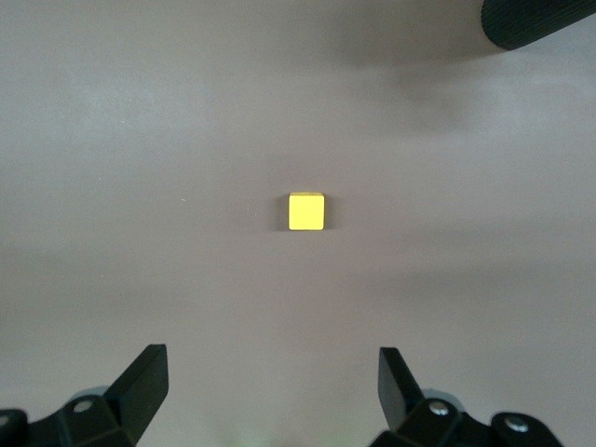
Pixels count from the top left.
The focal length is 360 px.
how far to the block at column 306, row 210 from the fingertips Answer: approx. 36.3 centimeters
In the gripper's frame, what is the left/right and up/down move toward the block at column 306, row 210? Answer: right by 2.3 centimeters, then up by 3.8 centimeters
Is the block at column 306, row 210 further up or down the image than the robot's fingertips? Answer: up
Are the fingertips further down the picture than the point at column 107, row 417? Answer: no
